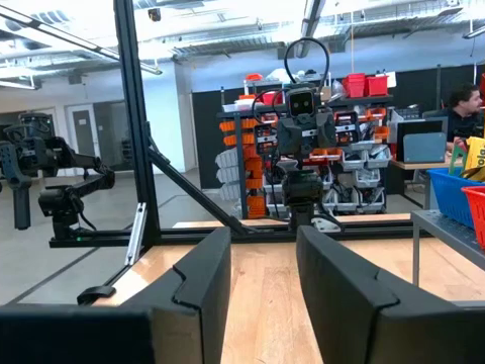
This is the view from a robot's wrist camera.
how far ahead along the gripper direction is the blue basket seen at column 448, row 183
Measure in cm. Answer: Around 25.8 cm.
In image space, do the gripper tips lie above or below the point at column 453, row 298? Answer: Above.
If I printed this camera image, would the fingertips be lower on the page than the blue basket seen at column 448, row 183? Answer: Yes.
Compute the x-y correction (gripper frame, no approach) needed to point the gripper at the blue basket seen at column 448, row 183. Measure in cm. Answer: 23.6 cm to the right / 7.6 cm down.
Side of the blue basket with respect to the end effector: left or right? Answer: Right.
